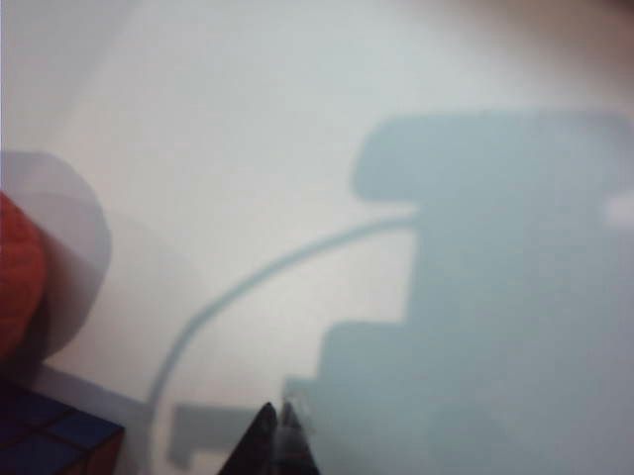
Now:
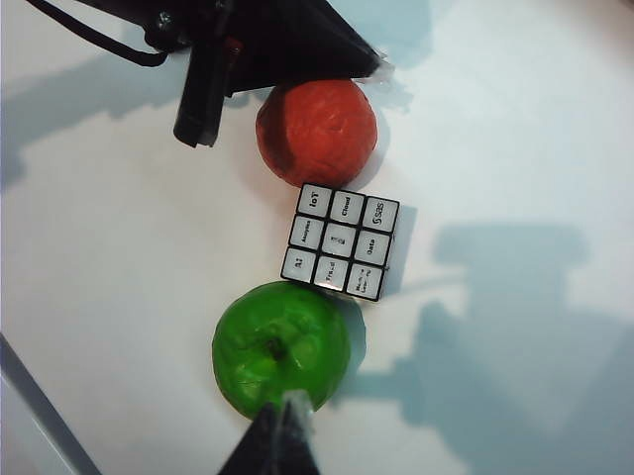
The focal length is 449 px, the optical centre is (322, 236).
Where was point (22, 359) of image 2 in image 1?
out of view
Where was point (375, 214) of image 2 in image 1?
out of view
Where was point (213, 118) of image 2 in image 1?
moved
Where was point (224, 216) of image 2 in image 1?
out of view
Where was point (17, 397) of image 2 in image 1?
out of view
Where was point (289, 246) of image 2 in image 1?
out of view
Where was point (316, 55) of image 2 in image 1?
out of view
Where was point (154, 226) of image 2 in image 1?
out of view
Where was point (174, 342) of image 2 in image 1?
out of view
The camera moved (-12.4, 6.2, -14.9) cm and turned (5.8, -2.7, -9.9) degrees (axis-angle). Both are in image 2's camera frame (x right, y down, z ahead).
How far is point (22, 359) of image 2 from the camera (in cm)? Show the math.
Same point in image 1: out of view, so can't triangulate
Estimated depth ≈ 33.8 cm
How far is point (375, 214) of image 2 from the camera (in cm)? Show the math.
Same point in image 1: out of view, so can't triangulate
Estimated depth ≈ 24.8 cm
